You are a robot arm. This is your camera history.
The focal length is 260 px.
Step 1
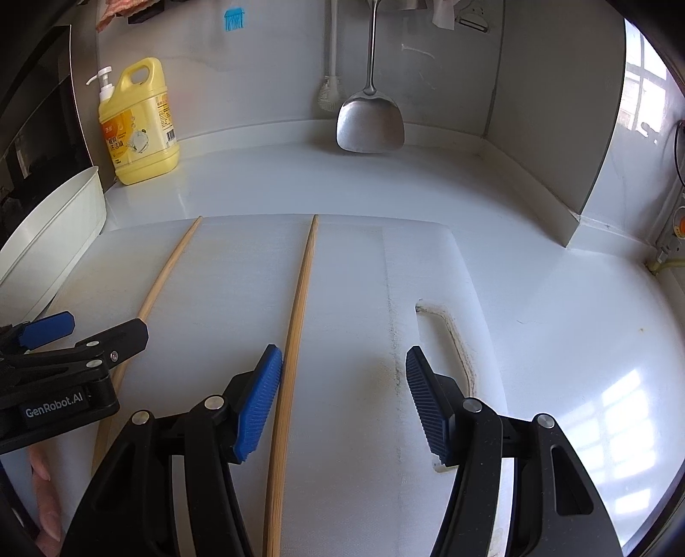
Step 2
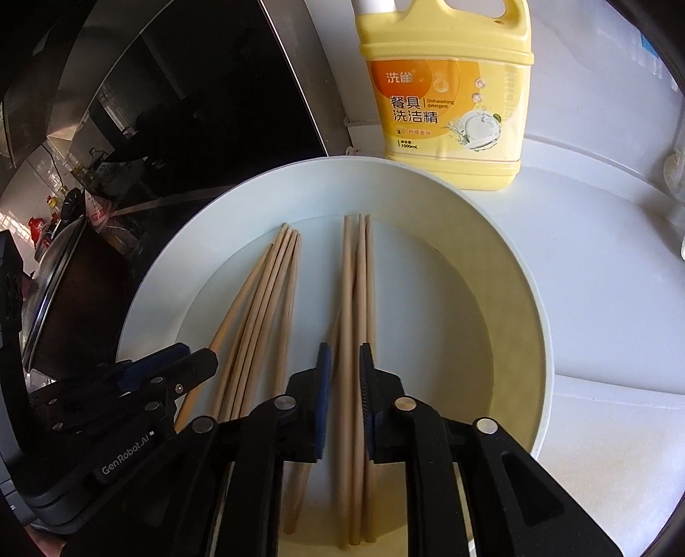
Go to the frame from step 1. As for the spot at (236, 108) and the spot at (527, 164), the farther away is the spot at (236, 108).
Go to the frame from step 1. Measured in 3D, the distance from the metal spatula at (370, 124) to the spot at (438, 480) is 379 mm.
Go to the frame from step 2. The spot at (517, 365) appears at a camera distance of 108 mm.
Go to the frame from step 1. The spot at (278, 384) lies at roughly 115 mm from the camera.
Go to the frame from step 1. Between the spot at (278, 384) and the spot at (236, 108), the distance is 447 mm.
